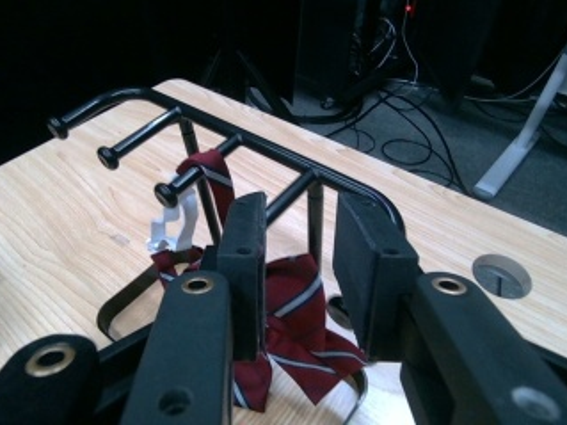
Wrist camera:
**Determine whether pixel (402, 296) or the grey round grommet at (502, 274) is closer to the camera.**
Pixel (402, 296) is in front.

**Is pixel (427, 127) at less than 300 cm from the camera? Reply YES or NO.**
YES

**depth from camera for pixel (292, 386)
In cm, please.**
Close to 28.0 cm.

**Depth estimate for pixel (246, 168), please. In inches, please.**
Approximately 18.4 in.

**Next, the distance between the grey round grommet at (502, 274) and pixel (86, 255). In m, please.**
Roughly 0.404 m in a straight line.

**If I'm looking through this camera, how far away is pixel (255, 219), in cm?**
It's 8.9 cm away.

